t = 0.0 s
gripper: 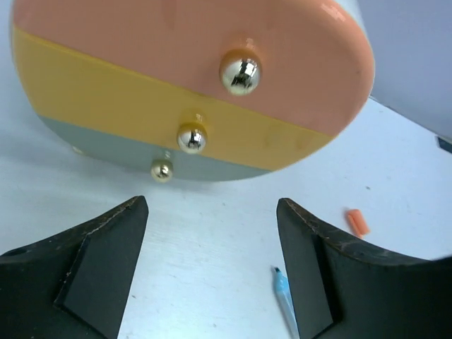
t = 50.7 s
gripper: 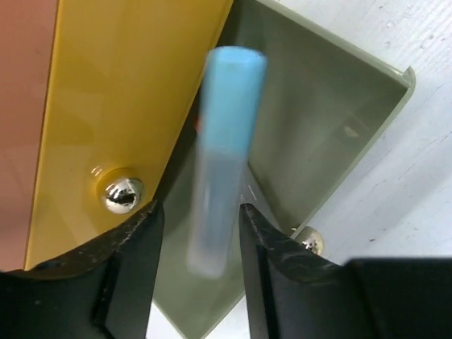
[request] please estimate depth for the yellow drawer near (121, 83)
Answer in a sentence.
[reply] The camera is 12.5 centimeters from the yellow drawer near (121, 83).
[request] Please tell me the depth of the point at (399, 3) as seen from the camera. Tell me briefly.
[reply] About 18.9 centimeters.
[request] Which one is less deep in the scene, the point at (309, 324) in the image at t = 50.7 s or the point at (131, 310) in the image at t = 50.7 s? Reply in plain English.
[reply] Closer: the point at (309, 324) in the image at t = 50.7 s
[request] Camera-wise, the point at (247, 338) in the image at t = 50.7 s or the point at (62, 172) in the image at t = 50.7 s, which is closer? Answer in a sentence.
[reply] I'd say the point at (62, 172) in the image at t = 50.7 s.
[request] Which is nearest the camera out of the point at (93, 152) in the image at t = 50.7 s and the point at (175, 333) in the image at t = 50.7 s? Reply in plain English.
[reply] The point at (93, 152) in the image at t = 50.7 s, it seems.
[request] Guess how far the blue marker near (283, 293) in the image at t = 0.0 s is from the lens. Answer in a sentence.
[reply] The blue marker near (283, 293) in the image at t = 0.0 s sits about 33.9 centimeters away.
